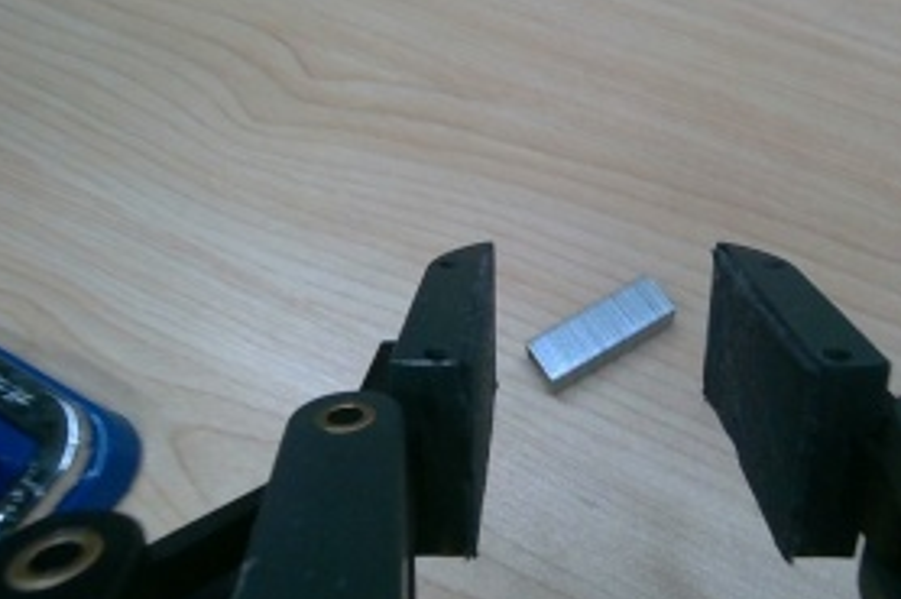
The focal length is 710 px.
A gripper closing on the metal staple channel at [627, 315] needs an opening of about 13 mm.
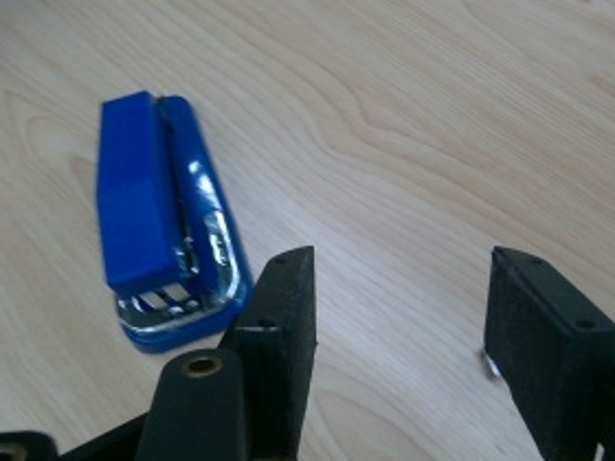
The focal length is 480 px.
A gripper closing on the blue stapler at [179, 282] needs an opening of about 56 mm.
